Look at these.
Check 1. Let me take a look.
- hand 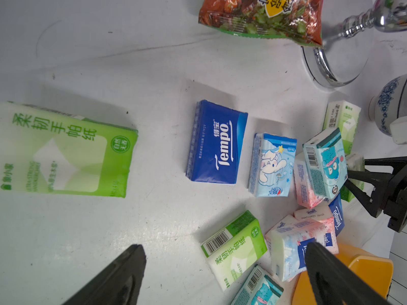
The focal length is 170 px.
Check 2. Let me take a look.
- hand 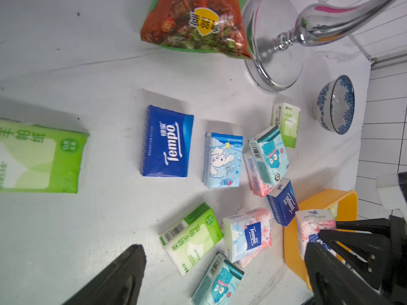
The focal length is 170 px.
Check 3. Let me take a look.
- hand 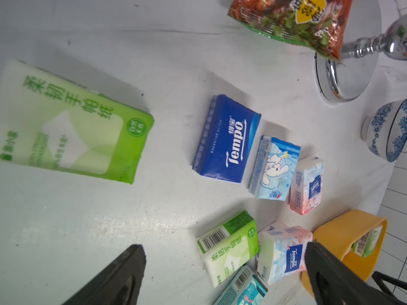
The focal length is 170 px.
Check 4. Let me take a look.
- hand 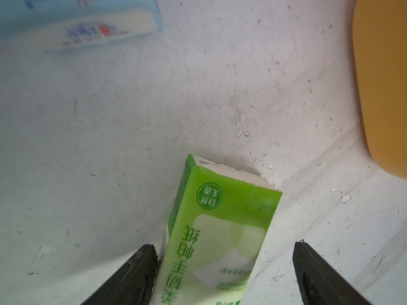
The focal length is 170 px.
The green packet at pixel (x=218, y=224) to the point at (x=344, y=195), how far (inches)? 4.5 inches
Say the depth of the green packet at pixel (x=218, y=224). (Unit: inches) 3.1 inches
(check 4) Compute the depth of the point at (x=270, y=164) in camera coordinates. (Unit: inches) 4.3 inches
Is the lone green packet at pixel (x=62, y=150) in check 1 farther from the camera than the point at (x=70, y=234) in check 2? no
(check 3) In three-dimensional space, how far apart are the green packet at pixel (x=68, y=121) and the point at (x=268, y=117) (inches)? 7.7 inches
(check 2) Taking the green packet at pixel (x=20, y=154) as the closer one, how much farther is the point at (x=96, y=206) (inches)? 2.0 inches
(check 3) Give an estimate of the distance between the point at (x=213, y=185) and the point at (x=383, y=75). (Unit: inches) 17.3 inches
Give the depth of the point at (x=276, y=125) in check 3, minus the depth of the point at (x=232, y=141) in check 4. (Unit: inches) 4.8 inches
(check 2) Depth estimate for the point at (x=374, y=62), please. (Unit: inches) 21.8 inches
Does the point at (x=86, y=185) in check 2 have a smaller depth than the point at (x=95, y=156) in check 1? no
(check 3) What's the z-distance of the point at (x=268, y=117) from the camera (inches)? 8.4 inches
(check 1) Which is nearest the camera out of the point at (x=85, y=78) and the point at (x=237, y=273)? the point at (x=85, y=78)
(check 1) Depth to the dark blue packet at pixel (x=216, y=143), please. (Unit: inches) 6.5 inches
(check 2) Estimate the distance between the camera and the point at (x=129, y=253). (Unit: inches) 3.3 inches
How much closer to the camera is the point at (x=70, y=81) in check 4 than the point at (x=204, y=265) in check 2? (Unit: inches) 7.4 inches
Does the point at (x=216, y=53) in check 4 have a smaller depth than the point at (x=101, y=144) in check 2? yes
